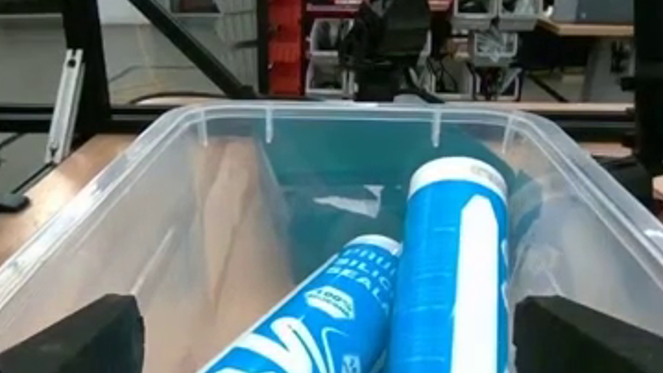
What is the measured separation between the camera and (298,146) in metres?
0.33

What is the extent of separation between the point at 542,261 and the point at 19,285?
209 mm

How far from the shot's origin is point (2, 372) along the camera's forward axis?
0.220ft

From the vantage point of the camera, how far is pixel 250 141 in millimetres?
326

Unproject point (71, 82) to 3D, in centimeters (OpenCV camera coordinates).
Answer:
(-31.0, -12.4, 69.0)

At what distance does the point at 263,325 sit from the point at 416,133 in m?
0.15

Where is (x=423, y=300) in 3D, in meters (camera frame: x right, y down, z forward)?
(0.033, 0.042, 0.226)

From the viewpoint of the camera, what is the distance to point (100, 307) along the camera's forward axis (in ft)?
0.30

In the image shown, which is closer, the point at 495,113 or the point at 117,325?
the point at 117,325

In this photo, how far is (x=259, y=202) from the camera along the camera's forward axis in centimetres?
34.3

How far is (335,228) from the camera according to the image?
346 millimetres

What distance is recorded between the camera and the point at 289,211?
1.127 feet

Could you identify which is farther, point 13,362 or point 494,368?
point 494,368

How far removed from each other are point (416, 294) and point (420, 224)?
40 millimetres

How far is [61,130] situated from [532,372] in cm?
67.6

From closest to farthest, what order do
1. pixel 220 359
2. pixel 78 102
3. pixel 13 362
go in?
pixel 13 362 < pixel 220 359 < pixel 78 102

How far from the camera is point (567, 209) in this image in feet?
0.82

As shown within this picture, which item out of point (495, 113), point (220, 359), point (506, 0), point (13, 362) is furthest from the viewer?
point (506, 0)

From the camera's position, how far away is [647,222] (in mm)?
208

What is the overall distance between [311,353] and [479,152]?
160 mm

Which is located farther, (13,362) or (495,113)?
(495,113)

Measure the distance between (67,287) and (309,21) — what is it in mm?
2374

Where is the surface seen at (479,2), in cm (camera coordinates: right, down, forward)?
(50.3, -63.3, 216.3)
